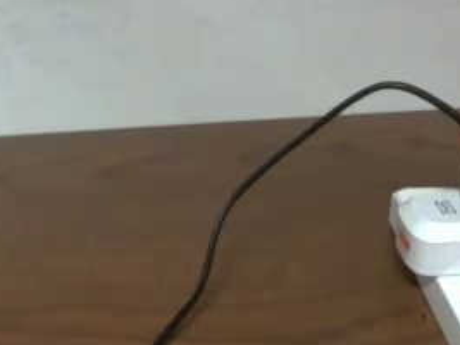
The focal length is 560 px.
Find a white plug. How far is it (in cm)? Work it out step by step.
Pixel: (459, 237)
Edge pixels: (458, 190), (458, 273)
Apparent size = 273 - 190 = 83 px
Physical size: about 5.1 cm
Depth = focal length * physical size / apparent size = 560 * 5.1 / 83 = 34.4 cm
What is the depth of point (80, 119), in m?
0.610
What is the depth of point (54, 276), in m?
0.401
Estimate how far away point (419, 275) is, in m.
0.341
